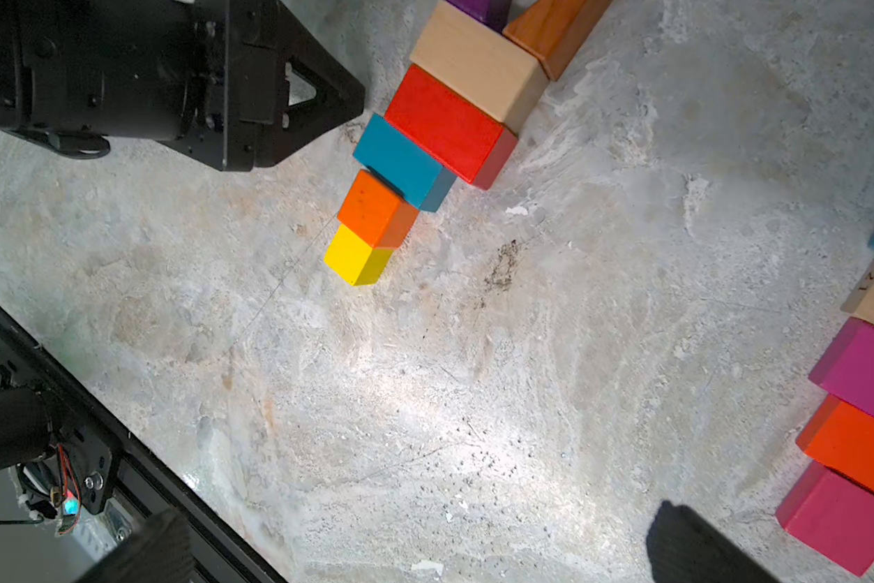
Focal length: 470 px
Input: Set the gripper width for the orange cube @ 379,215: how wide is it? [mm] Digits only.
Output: 38
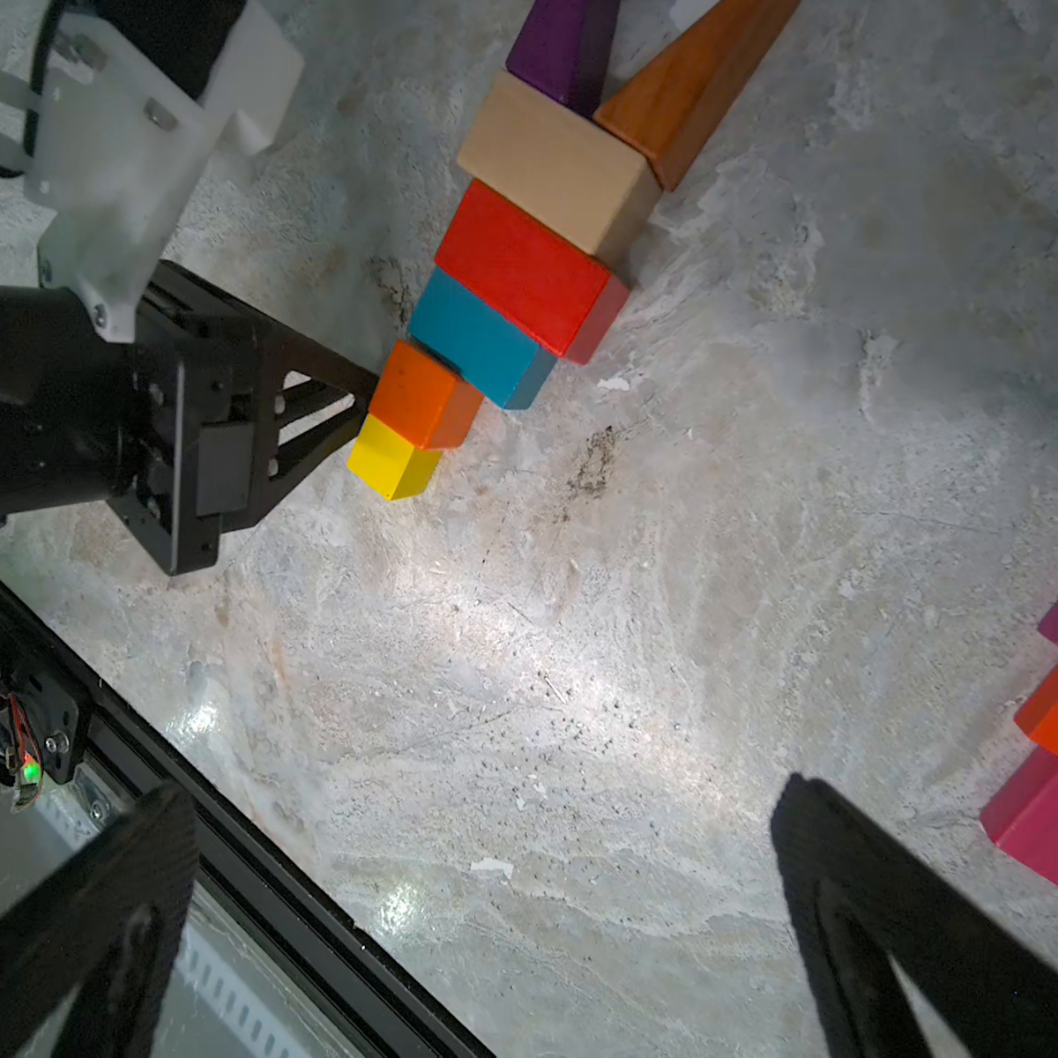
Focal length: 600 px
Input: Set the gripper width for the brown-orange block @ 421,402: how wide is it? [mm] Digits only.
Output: 38
